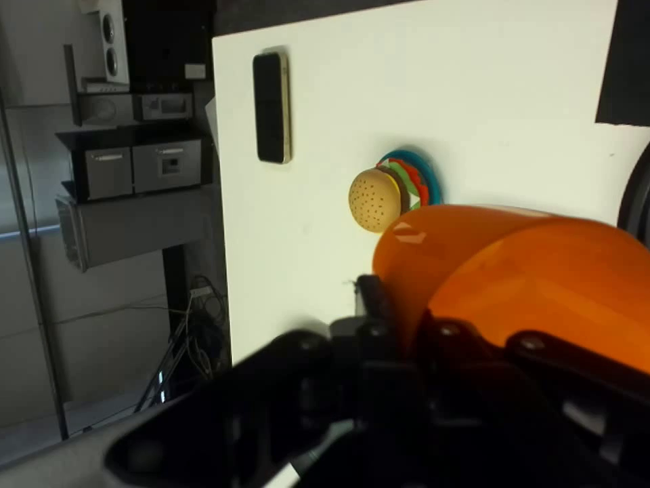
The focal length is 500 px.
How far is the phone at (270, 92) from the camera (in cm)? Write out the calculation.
Physical size ≈ 14.3 cm
Opposite edges: (269, 53), (273, 162)
Size in the image = √((273 − 269)² + (162 − 53)²) = 109 px
Depth = focal length × physical size ÷ size in the image = 500 × 14.3 ÷ 109 = 65.6 cm
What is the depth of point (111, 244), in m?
2.50
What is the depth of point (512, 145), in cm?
42.5
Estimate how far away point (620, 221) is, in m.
0.35
